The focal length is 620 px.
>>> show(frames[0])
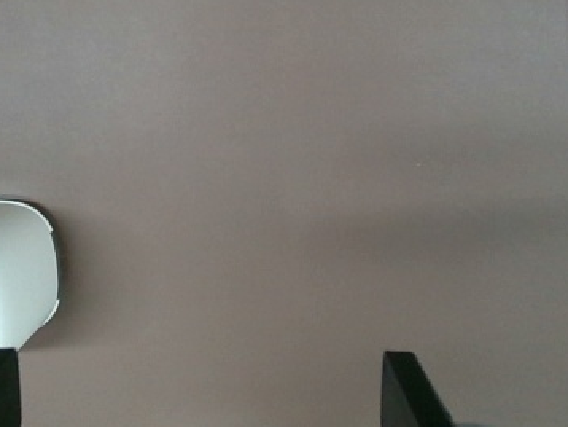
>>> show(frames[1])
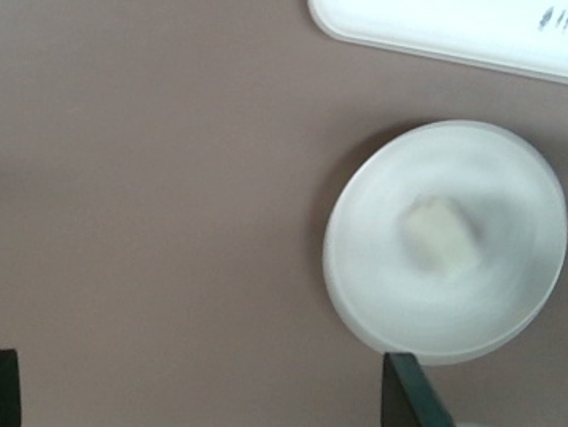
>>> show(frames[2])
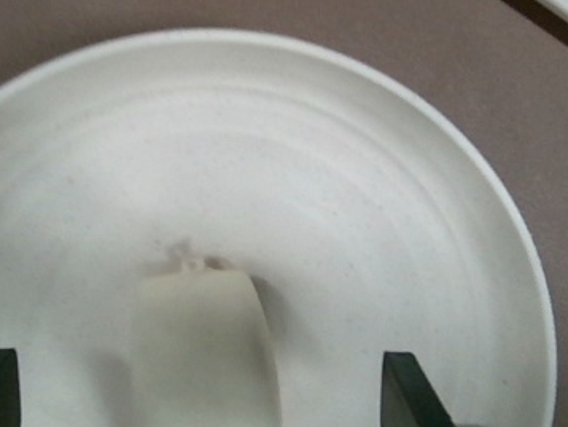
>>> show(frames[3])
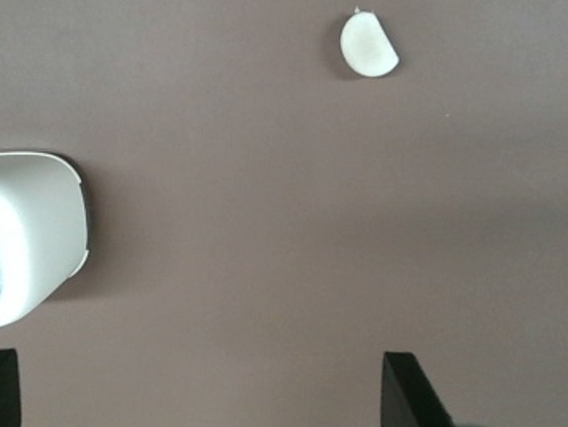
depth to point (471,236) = 0.651 metres
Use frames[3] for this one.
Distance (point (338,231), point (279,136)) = 0.116 metres
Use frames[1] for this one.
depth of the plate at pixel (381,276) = 0.528 metres
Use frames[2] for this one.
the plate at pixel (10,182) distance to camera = 0.162 metres
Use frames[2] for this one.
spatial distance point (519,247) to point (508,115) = 0.042 metres
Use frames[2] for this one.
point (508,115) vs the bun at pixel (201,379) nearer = the bun at pixel (201,379)
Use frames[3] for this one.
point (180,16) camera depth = 0.596 metres
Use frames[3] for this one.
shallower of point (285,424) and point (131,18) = point (131,18)
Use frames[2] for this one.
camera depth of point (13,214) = 0.165 metres
